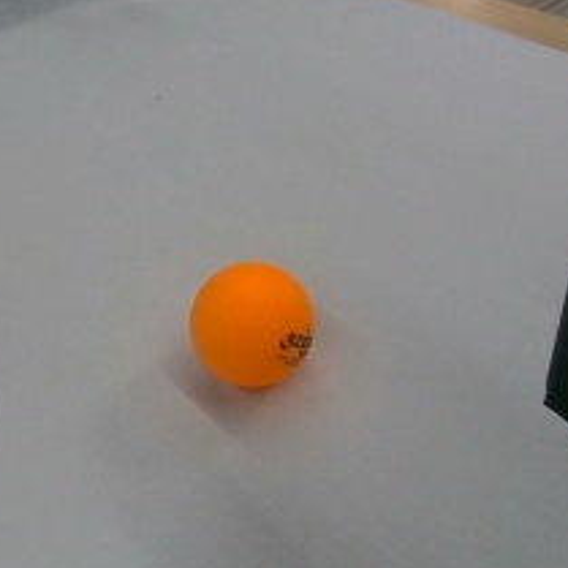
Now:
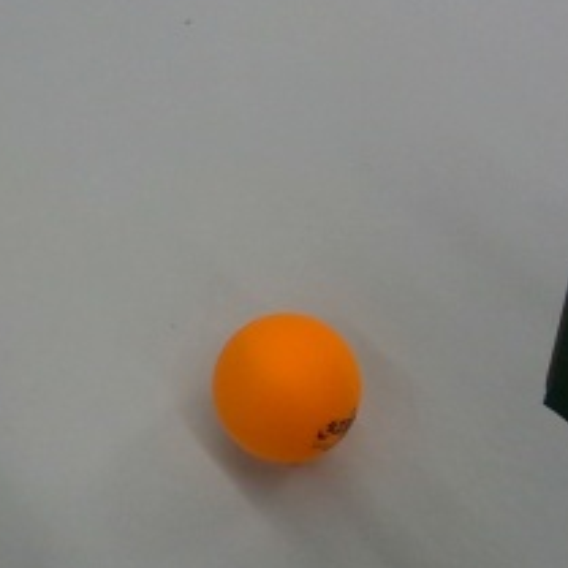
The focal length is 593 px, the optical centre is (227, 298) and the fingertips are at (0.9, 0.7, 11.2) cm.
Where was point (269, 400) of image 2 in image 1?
[237, 320]
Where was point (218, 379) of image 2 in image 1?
[193, 316]
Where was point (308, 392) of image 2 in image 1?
[269, 313]
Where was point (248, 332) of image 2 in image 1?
[217, 277]
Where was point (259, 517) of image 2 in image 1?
[233, 442]
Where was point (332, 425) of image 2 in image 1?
[292, 337]
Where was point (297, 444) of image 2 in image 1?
[263, 357]
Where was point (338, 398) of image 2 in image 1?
[295, 317]
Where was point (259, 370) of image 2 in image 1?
[227, 302]
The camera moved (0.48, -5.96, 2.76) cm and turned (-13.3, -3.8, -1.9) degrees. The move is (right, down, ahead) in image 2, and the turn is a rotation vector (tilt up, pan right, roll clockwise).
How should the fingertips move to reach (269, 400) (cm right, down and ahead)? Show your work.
In image 1: (237, 320)
Lens distortion: small
Corrected for the turn = (237, 320) rotated by (13.3, 3.8, 1.9) degrees = (279, 182)
Shift in y = 182 - 400 = -218 px
Pixels from centre = 182 - 298 = -116 px
Depth = (focal length * move down - pixels from centre * move ahead) / shift = (593 * (-5.96) - (-116) * 2.76) / (-218) = (-3534.28 - (-320.16)) / (-218) = -3214.12 / (-218) = 14.7 cm
Right of the camera = (x - centre x) * depth / focal length = (269 - 227) * 14.7 / 593 = 1.0 cm
Down from the camera = (y - centre y) * depth / focal length = (400 - 298) * 14.7 / 593 = 2.5 cm
Offset = (right, down, depth) - fingertips = (1.0, 2.5, 14.7) - (0.9, 0.7, 11.2) = (0.1, 1.8, 3.5) cm
Between the fingers? no
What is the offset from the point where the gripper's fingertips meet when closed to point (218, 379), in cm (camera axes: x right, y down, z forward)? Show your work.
In image 1: (193, 316)
Lens distortion: small
Corrected for the turn = (193, 316) rotated by (13.3, 3.8, 1.9) degrees = (234, 176)
Shift in y = 176 - 379 = -203 px
Pixels from centre = 176 - 298 = -122 px
Depth = (focal length * move down - pixels from centre * move ahead) / shift = (593 * (-5.96) - (-122) * 2.76) / (-203) = (-3534.28 - (-336.72)) / (-203) = -3197.56 / (-203) = 15.8 cm
Right of the camera = (x - centre x) * depth / focal length = (218 - 227) * 15.8 / 593 = -0.2 cm
Down from the camera = (y - centre y) * depth / focal length = (379 - 298) * 15.8 / 593 = 2.2 cm
Offset = (right, down, depth) - fingertips = (-0.2, 2.2, 15.8) - (0.9, 0.7, 11.2) = (-1.1, 1.5, 4.6) cm
Between the fingers? no
